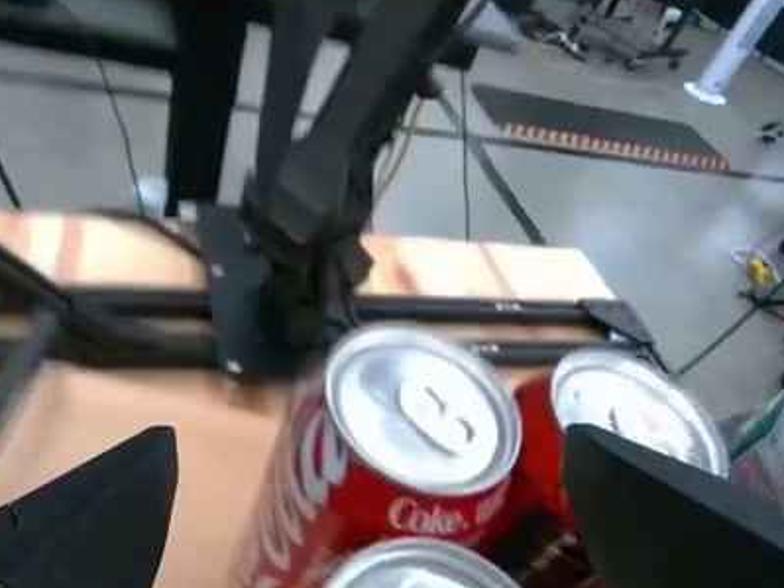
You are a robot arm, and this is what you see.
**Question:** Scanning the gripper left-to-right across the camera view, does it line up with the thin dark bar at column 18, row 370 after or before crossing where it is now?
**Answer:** before

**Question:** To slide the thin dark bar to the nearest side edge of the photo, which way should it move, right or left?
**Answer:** left

